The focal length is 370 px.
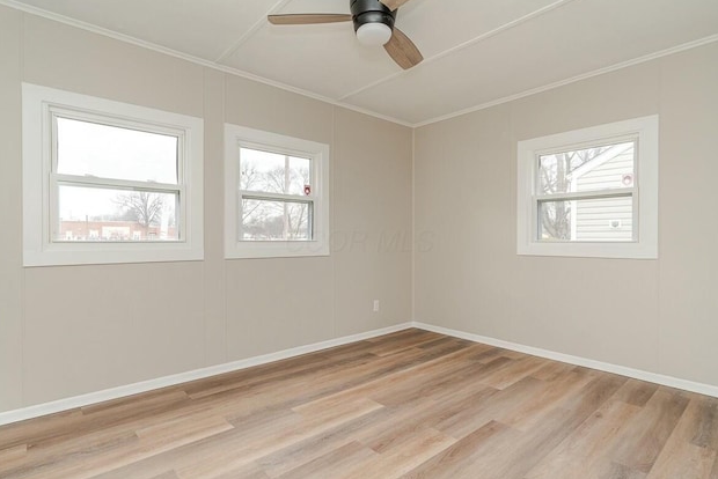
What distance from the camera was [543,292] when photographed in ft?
12.5

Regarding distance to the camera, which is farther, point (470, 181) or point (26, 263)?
point (470, 181)

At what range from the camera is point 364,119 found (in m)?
4.47

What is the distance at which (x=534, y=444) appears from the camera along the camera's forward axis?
220cm

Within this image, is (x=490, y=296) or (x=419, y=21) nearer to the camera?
(x=419, y=21)

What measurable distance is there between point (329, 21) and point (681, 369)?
146 inches

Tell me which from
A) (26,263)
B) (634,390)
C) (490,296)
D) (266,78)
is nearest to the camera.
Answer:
(26,263)

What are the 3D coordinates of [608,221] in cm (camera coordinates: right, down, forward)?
(230, -17, 342)

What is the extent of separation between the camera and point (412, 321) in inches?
200

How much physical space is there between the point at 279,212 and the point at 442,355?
2.24 metres

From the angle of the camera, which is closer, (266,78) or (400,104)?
(266,78)

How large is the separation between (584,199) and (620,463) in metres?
2.35

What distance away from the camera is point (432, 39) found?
112 inches

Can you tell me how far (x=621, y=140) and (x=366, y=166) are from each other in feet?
8.32

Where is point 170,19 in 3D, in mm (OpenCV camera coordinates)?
(-1321, -1549, 2614)

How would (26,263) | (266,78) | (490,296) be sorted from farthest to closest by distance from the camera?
1. (490,296)
2. (266,78)
3. (26,263)

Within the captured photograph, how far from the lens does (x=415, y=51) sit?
2.45 meters

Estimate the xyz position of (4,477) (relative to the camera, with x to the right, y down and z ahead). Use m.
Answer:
(-1.80, 1.20, 1.88)

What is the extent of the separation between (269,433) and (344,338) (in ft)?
6.56

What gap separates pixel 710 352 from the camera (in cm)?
287

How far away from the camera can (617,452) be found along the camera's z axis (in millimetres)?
2123

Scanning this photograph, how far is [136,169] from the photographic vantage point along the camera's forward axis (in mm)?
2970

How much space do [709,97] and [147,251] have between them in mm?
4547
